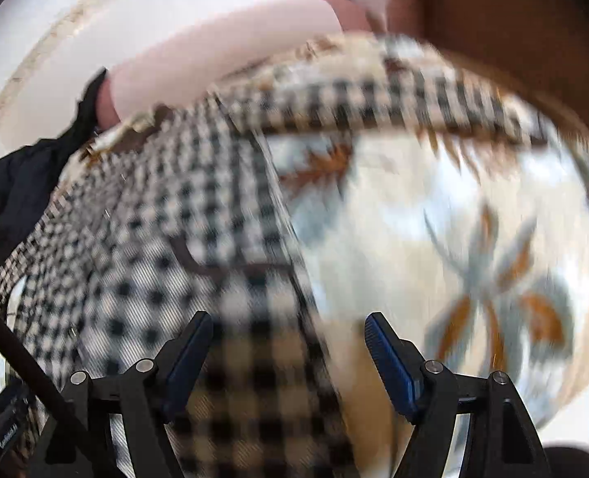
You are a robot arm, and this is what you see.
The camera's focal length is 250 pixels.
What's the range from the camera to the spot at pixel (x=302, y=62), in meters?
I'd say 0.477 meters.
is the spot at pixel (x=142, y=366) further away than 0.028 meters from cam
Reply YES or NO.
YES.
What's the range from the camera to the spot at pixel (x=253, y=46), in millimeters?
Maybe 494 millimeters.
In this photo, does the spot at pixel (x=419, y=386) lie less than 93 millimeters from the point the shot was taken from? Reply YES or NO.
YES.
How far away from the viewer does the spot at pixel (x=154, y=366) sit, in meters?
It's about 0.067 meters away.
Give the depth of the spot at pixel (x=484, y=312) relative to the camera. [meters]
Its depth is about 0.117 meters.
